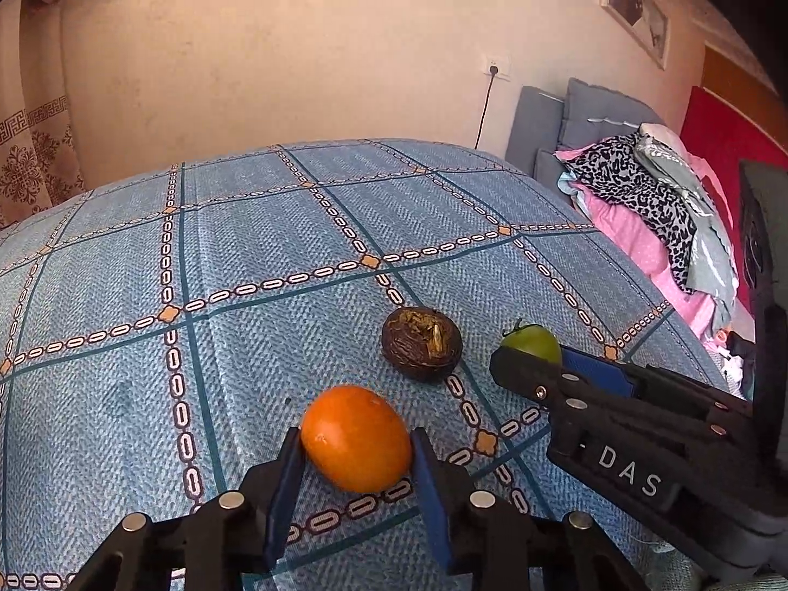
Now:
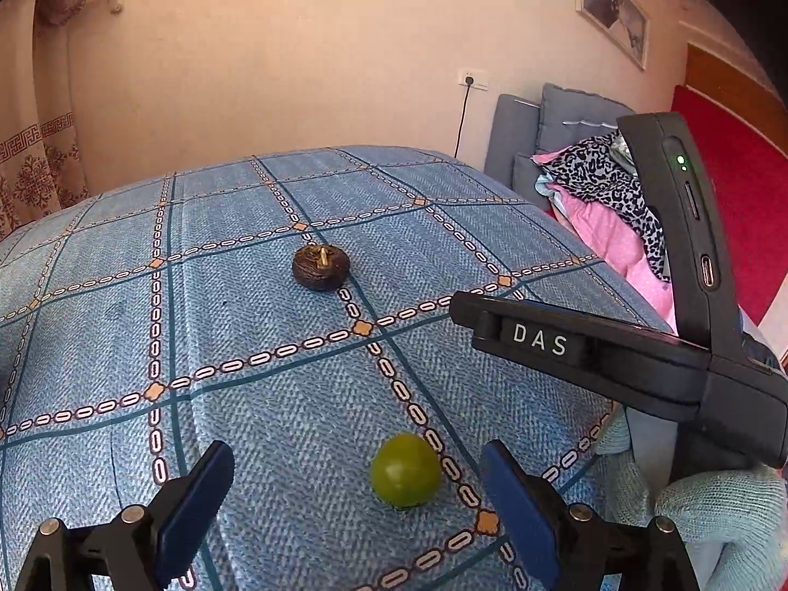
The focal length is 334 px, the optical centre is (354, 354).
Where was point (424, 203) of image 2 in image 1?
[510, 233]
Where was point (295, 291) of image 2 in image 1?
[389, 381]
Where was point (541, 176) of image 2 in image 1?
[564, 174]
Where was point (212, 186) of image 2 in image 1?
[234, 187]
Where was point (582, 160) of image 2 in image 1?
[606, 159]
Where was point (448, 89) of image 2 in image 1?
[472, 77]
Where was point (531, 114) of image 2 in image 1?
[554, 109]
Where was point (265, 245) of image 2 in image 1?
[328, 292]
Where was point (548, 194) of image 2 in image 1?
[571, 192]
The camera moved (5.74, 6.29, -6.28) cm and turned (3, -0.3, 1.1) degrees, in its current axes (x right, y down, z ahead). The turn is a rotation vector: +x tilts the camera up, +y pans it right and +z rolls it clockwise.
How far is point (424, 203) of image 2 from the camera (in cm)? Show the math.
Same point in image 1: (510, 233)
Lens distortion: too large to triangulate
Estimated depth ≈ 31.3 cm
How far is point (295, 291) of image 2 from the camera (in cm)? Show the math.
Same point in image 1: (389, 381)
Lens distortion: small
Corrected for the turn = (389, 381) rotated by (-3, 0.3, -1.1) degrees = (392, 398)
Disparity in y = 398 - 291 = 107 px
Pixels from centre = 398 - 354 = 44 px
Depth = (focal length * move down - pixels from centre * move ahead) / disparity = (334 * 6.29 - 44 * (-6.28)) / 107 = (2100.86 - (-276.32)) / 107 = 2377.18 / 107 = 22.2 cm
